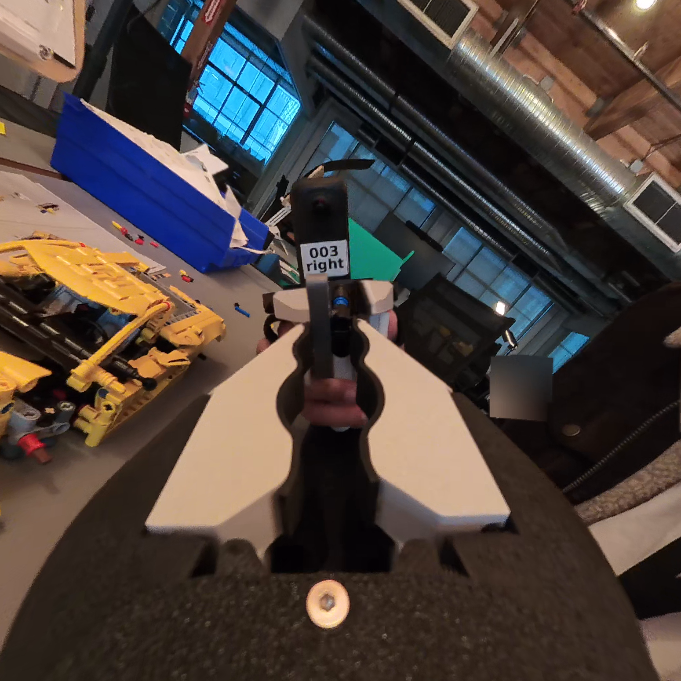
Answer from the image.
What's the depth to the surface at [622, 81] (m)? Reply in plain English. From where the picture was taken, the surface at [622, 81] is about 3.32 m away.
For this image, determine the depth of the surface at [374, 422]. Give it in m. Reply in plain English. From the viewpoint of this photo, the surface at [374, 422] is 0.09 m away.
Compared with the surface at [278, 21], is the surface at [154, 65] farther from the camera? No
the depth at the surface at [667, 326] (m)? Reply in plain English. Looking through the camera, the surface at [667, 326] is about 0.35 m away.
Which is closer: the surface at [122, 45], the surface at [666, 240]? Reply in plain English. The nearer to the camera, of the surface at [122, 45] and the surface at [666, 240], is the surface at [122, 45].
